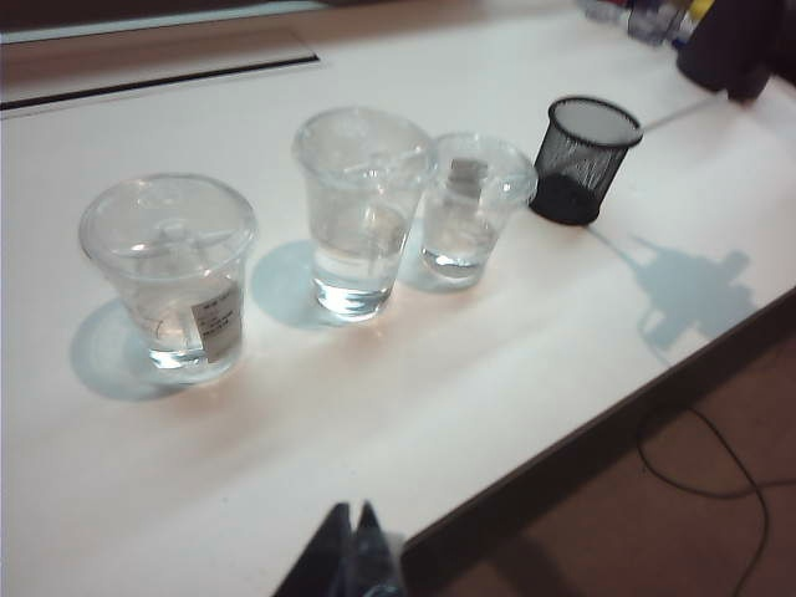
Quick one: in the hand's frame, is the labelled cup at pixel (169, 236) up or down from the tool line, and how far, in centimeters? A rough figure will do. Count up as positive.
-5
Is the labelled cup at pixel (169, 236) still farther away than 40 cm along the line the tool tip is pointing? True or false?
False
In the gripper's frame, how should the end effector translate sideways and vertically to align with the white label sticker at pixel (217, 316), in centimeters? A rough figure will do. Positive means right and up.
[-11, -10]
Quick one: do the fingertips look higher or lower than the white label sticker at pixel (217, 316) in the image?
Lower
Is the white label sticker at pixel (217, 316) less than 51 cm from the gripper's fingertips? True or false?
True
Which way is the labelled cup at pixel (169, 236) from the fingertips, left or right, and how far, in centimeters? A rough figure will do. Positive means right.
-13
